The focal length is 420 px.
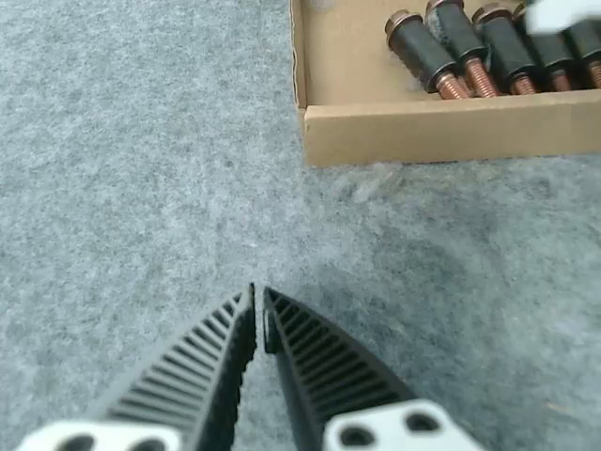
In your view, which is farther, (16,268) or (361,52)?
(361,52)

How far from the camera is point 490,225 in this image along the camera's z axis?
0.183m

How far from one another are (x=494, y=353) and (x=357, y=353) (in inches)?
3.60

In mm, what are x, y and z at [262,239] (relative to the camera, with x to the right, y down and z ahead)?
(-16, 5, 187)

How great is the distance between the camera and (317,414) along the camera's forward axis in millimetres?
79

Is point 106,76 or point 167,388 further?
point 106,76

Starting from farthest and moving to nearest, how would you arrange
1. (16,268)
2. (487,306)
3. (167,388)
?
(16,268), (487,306), (167,388)

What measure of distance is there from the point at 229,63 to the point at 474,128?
0.135 m

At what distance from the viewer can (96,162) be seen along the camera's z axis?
0.211 m

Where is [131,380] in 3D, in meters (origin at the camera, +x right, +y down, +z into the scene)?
(-0.034, 0.031, 0.087)

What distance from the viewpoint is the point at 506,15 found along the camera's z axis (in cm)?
20.9

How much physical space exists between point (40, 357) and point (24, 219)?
0.068 metres

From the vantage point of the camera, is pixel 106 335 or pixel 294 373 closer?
pixel 294 373

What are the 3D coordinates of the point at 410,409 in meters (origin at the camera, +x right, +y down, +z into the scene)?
(0.020, 0.032, 0.076)

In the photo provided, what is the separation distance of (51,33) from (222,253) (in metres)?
0.184

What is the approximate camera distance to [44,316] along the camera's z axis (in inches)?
7.07

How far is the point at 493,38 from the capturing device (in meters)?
0.205

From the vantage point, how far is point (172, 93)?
227mm

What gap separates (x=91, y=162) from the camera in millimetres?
211

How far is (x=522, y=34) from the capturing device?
209 millimetres

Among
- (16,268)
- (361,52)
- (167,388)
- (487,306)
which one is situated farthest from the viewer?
(361,52)

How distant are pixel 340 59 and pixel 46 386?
202 mm

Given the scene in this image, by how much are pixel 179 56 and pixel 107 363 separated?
0.164m
